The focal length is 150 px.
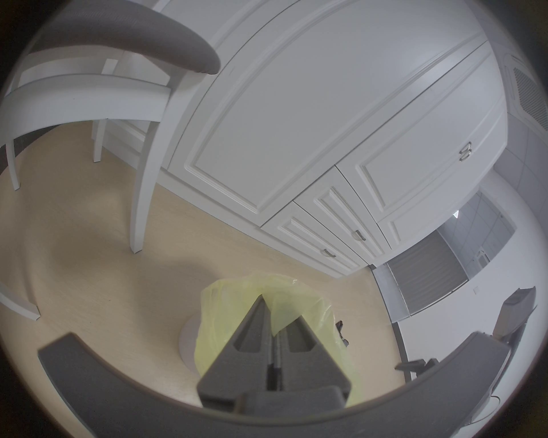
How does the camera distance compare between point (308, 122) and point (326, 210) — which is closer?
point (308, 122)

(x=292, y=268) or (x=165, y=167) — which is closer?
(x=165, y=167)

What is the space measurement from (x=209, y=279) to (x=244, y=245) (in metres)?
0.218

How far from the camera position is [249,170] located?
0.432 meters

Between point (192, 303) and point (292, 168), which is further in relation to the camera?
point (292, 168)

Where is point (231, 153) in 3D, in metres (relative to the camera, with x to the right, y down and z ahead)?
(-0.121, -0.188, 0.393)

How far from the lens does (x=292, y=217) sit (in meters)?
0.567

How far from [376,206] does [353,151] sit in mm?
284

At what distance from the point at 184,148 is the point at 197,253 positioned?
0.324m

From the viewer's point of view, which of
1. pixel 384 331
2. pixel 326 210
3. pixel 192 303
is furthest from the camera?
pixel 384 331

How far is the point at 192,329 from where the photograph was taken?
277 millimetres

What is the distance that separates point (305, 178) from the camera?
17.80 inches

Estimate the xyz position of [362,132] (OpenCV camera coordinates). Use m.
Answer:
(0.253, -0.250, 0.346)

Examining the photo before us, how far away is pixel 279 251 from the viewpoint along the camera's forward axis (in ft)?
2.402

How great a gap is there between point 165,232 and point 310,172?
48.2 centimetres

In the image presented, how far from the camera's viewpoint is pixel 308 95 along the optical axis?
0.951 ft

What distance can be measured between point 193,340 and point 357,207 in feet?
2.219

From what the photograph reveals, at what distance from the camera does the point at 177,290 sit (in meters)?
0.323

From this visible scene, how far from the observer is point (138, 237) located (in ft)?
0.834

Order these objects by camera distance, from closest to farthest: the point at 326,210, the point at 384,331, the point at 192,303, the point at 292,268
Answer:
1. the point at 192,303
2. the point at 326,210
3. the point at 292,268
4. the point at 384,331

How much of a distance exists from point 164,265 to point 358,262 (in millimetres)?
991

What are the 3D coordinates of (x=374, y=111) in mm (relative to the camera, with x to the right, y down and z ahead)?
(277, -299, 300)

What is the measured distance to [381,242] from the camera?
0.712 m
